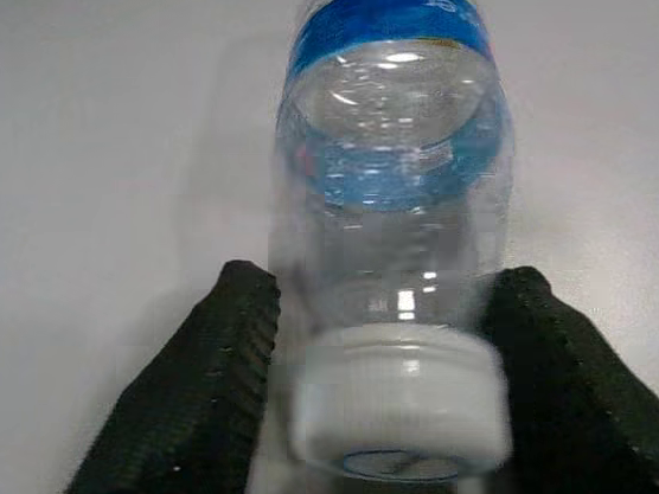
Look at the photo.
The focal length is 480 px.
Query: I'd like the distance from the camera to the point at (332, 411).
Result: 0.07 m.
Query: Measure how far the point at (395, 61) and the point at (194, 102) are from each other.
Result: 0.09 m.
Query: Who's farther from the camera here, the point at (217, 416) or the point at (395, 61)?
Result: The point at (395, 61).
Query: Find the distance between the point at (439, 405) and the point at (503, 149).
Result: 0.06 m.
Query: Is the distance from the camera to the point at (212, 324) greater than the distance to the point at (194, 102)? Return a boolean.
Result: False
Query: From the camera, how far is the point at (439, 405)?
Result: 0.06 m.
Query: If I drew a straight line from the point at (332, 411) to the point at (212, 324), how long would it be?
Result: 0.02 m.
Query: What's the camera's distance to the point at (503, 149)?
Result: 0.10 m.
